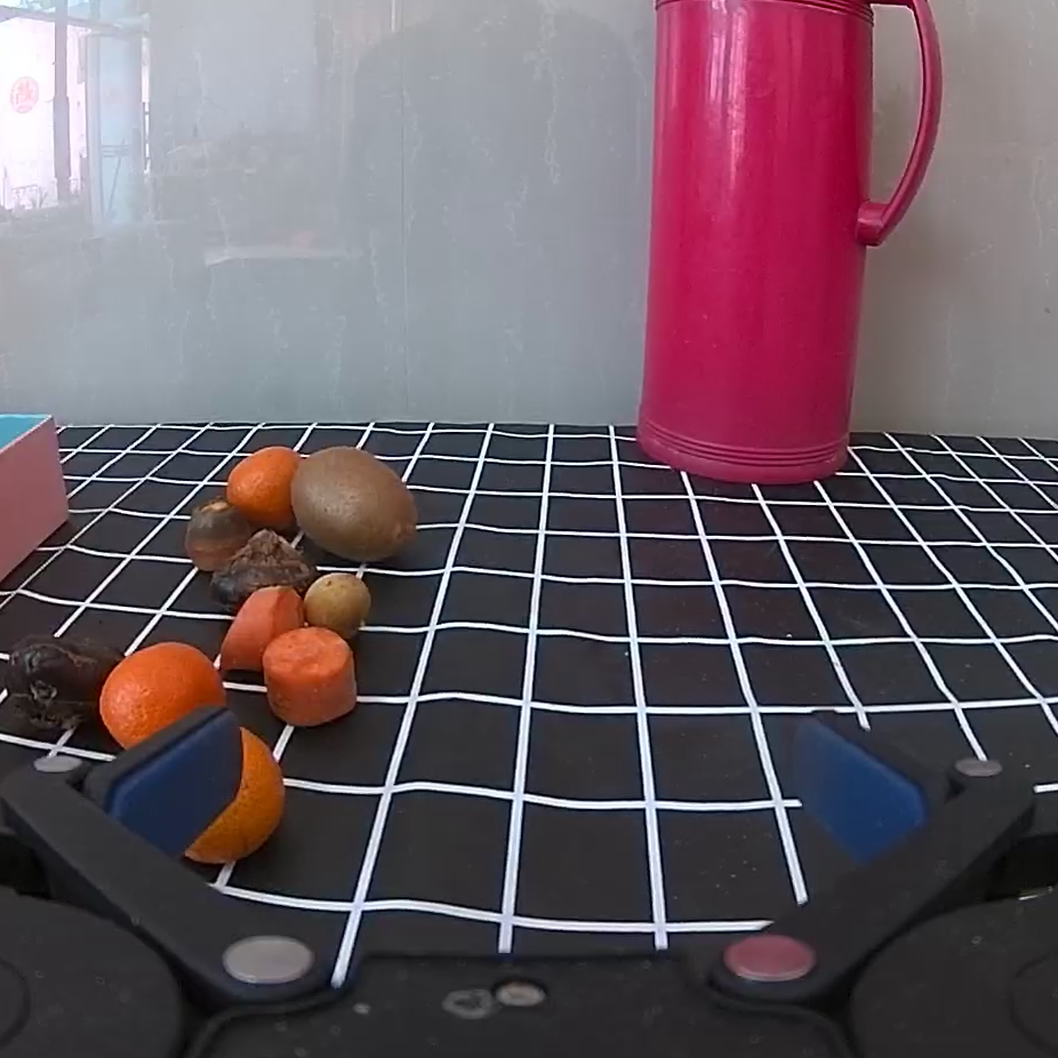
Question: 0.06 m wide hole, the kiwi seen at (354, 503) pass or not
Answer: Yes.

Question: whats closer to the camera the kiwi seen at (354, 503) or the tall pink thermos jug
Answer: kiwi

Question: Find the distance between the dark brown fruit seen at (265, 564) and the camera. I need it in m.
Answer: 0.327

